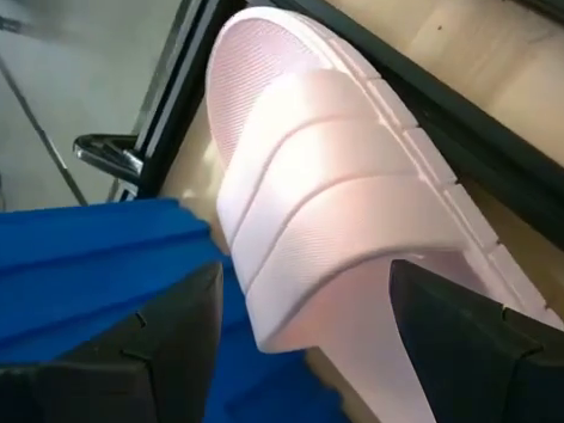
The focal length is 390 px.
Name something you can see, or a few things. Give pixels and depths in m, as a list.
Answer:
- pale pink slide (316,224): 0.118 m

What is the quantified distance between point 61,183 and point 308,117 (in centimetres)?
251.7

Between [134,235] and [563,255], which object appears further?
[134,235]

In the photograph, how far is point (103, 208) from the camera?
0.23m

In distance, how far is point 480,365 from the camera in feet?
0.23

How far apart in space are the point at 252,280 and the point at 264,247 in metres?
0.02

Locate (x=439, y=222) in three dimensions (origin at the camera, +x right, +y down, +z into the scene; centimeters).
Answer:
(4.5, 0.3, 11.1)

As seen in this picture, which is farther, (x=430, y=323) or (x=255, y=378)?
(x=255, y=378)

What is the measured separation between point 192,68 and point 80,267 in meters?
0.12

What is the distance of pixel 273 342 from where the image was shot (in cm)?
14.2

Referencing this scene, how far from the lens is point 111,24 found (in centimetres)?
177.4

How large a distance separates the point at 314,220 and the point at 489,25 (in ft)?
0.34

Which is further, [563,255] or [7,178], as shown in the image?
[7,178]

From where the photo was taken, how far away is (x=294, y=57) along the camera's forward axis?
0.495 feet

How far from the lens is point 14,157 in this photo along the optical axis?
2.68m

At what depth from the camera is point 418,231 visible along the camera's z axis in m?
0.11

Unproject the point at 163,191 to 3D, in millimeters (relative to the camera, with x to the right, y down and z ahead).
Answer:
(-83, -14, 272)

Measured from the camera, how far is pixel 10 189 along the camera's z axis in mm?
2816
